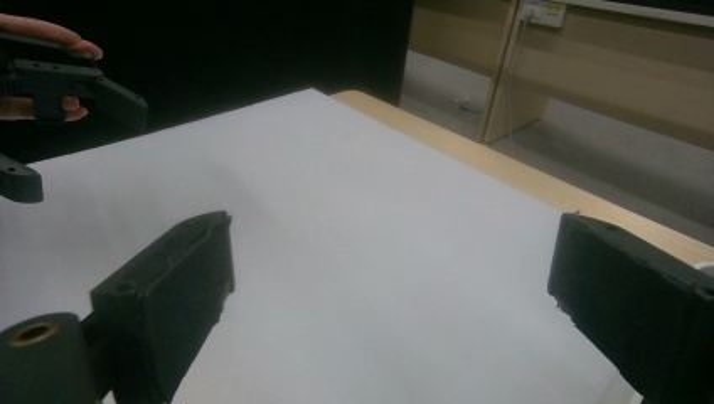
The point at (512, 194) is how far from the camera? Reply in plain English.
That's 41.7 cm.
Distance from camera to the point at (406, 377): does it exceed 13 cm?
Yes.
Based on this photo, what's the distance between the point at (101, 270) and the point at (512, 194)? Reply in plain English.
Best guess: 41.5 cm.
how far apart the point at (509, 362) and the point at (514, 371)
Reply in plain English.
Somewhere around 0.6 cm.
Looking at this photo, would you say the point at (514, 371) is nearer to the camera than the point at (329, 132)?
Yes.
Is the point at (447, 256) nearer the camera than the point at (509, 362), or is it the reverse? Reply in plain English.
The point at (509, 362) is closest.
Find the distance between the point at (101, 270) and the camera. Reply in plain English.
Approximately 31.0 cm.
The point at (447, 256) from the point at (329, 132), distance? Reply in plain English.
Roughly 26.8 cm.
